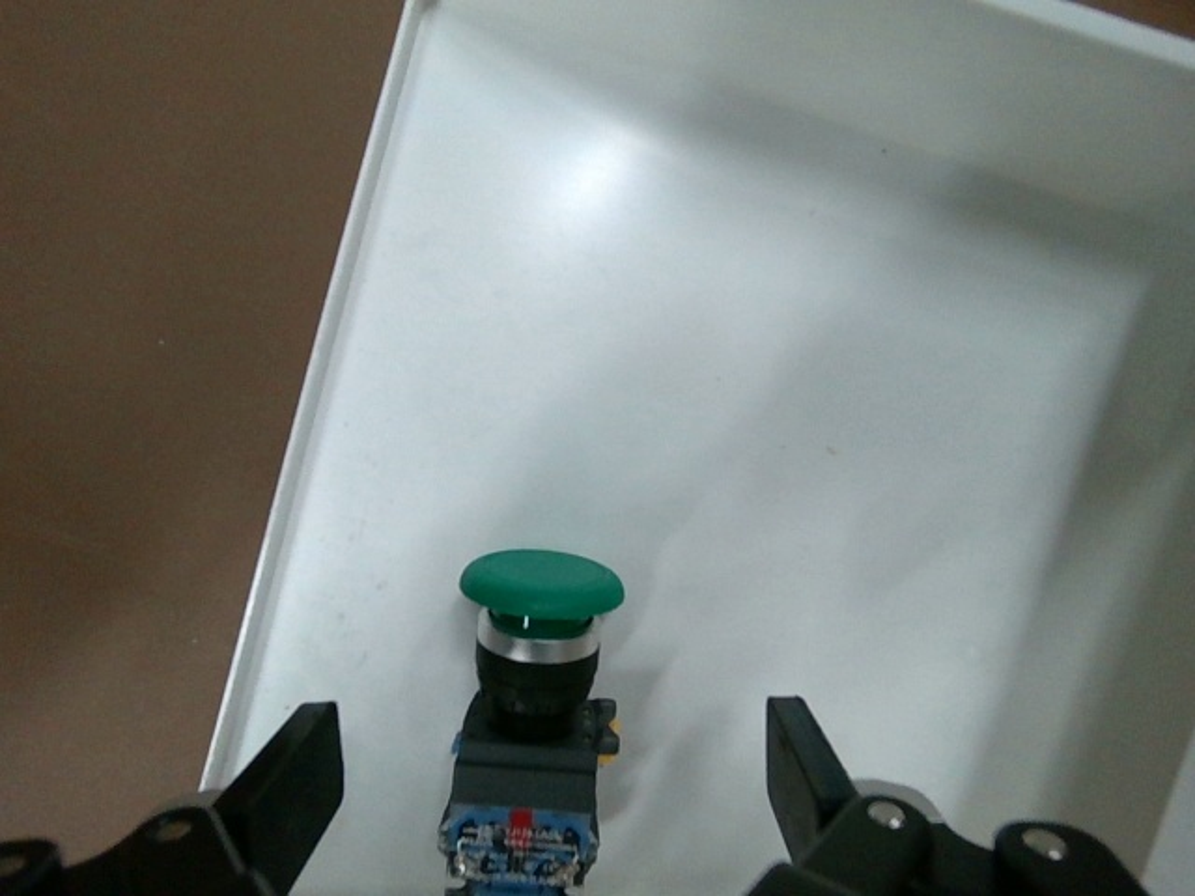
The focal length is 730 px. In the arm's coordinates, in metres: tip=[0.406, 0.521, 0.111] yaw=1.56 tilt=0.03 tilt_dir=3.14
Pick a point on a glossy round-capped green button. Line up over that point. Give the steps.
Glossy round-capped green button: at (525, 583)
Spot straight below the gripper: (554, 714)
Gap right in the picture ~ -0.006 m
Gap up in the picture ~ 0.029 m
Picture right, in the arm's axes = (cos(yaw), sin(yaw)) = (cos(1.56), sin(1.56)) = (0.011, 1.000)
Picture up, in the arm's axes = (-sin(yaw), cos(yaw)) = (-1.000, 0.011)
Move = gap right * picture right + gap up * picture up = -0.006 * (0.011, 1.000) + 0.029 * (-1.000, 0.011) = (-0.029, -0.006) m
New position = tip + move = (0.406, 0.521) + (-0.029, -0.006) = (0.377, 0.515) m
Distance to move = sqrt((-0.029)**2 + (-0.006)**2) = 0.030 m
Lined up before moving (within 0.02 m)? 0.030 >= 0.02, so no
